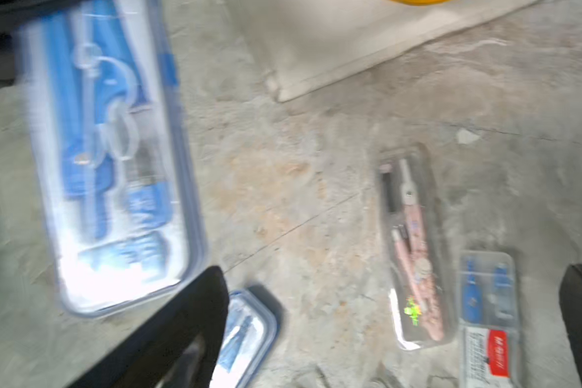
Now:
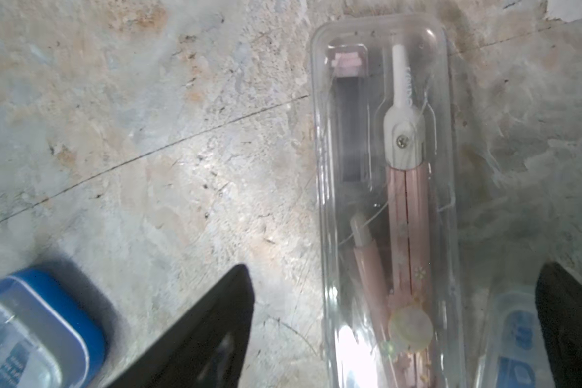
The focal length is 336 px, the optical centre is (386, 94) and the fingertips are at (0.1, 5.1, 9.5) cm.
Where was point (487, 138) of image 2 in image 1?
[443, 193]
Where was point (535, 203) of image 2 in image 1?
[468, 217]
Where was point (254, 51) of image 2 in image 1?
[346, 173]
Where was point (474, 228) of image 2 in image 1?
[445, 232]
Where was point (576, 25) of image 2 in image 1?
[469, 144]
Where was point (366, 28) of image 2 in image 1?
[391, 154]
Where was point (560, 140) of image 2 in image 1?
[472, 188]
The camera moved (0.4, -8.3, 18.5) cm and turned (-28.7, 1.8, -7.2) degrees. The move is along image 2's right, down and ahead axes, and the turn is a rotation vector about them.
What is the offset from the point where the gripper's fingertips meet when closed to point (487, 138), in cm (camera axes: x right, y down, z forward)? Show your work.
Same point in image 1: (443, 193)
Lens distortion: small, but non-square pixels can throw off triangulation
Depth by eye: about 12.3 cm
Right of the camera = (x - centre x) * depth / focal length = (487 - 386) * 12.3 / 336 = 3.7 cm
Down from the camera = (y - centre y) * depth / focal length = (138 - 94) * 12.3 / 336 = 1.6 cm
Offset = (right, down, depth) - fingertips = (3.7, 1.6, 12.3) - (0.1, 5.1, 9.5) = (3.6, -3.5, 2.8) cm
Is that point where the fingertips would close? no
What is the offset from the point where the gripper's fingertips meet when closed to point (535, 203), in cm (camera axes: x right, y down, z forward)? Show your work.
Same point in image 1: (468, 217)
Lens distortion: small
Corrected for the turn = (468, 217) rotated by (28.7, -1.8, 7.2) degrees = (448, 51)
Parallax in y = 51 - 203 = -152 px
Pixels from centre = 51 - 94 = -43 px
Depth = (focal length * move down - pixels from centre * move ahead) / parallax = (336 * (-8.3) - (-43) * 18.5) / (-152) = (-2788.8 - (-795.5)) / (-152) = -1993.3 / (-152) = 13.1 cm
Right of the camera: about 5.8 cm
Down from the camera: about 4.0 cm
Offset = (right, down, depth) - fingertips = (5.8, 4.0, 13.1) - (0.1, 5.1, 9.5) = (5.7, -1.1, 3.6) cm
Is that point where the fingertips would close? no
